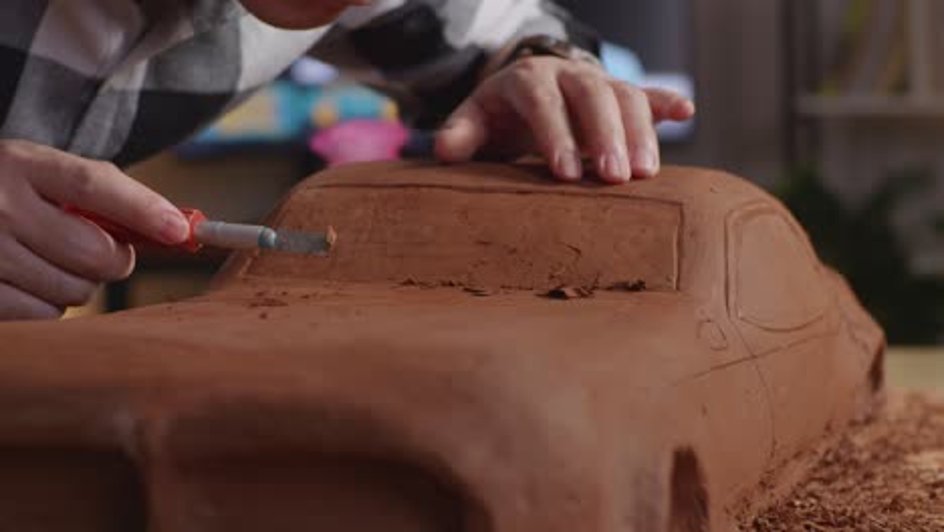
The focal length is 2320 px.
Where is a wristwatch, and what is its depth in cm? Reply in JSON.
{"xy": [549, 51], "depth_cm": 161.8}
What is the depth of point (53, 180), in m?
1.282
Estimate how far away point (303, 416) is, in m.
1.087
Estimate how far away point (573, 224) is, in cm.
135.4
